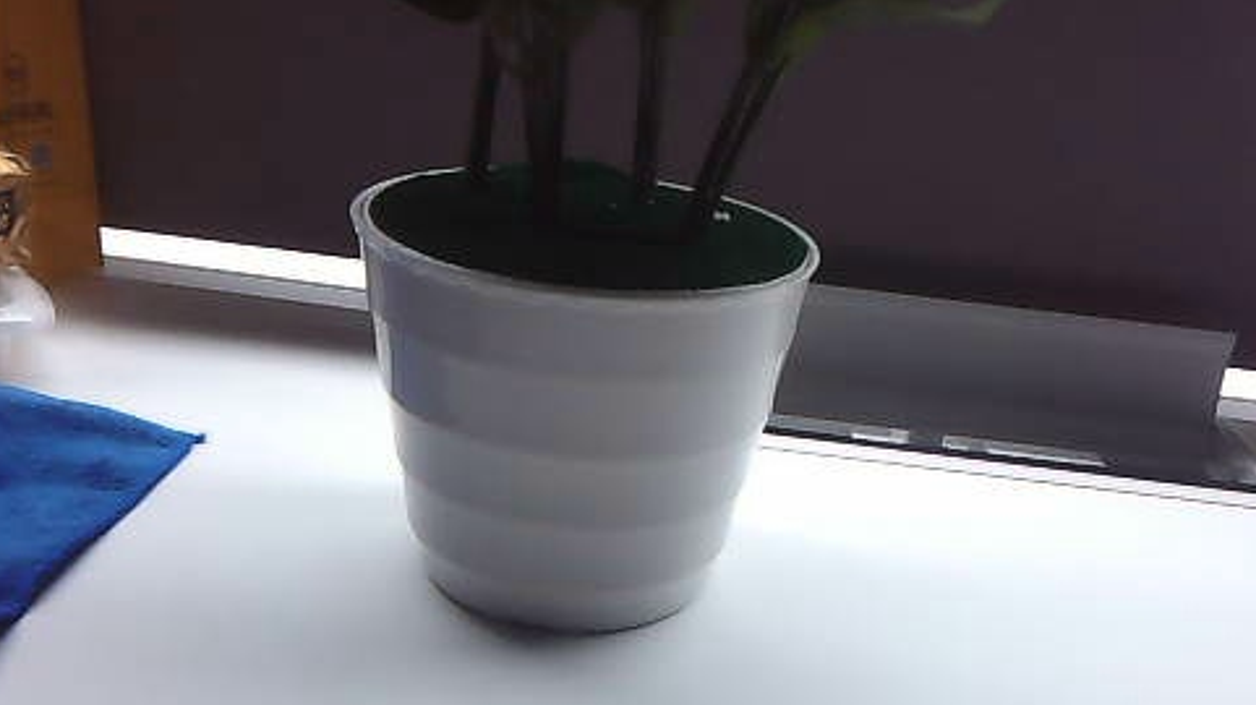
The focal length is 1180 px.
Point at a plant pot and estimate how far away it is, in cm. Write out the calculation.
Position in the image: (578, 429)
Opposite edges: (388, 388), (762, 430)
Size in the image = √((762 - 388)² + (430 - 388)²) = 376 px
True size ≈ 12.6 cm
Depth = focal length · true size / size in the image = 1180 · 12.6 / 376 = 39.5 cm
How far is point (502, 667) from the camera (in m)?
0.392
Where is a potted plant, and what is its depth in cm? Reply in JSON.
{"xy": [583, 314], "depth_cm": 34.4}
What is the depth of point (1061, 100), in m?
0.645
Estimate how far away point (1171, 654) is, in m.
0.451
